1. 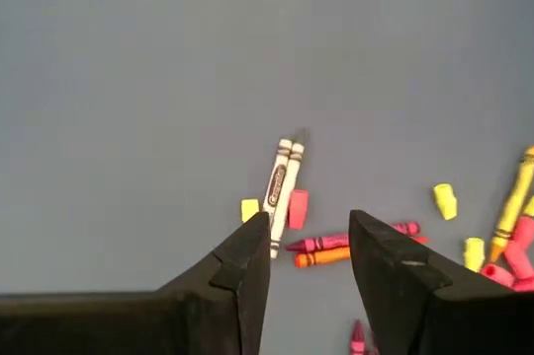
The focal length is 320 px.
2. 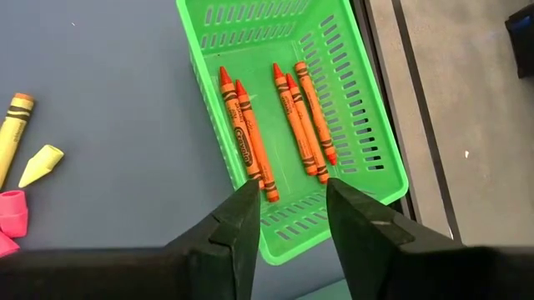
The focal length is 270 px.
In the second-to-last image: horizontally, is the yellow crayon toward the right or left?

right

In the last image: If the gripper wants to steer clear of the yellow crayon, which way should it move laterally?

right

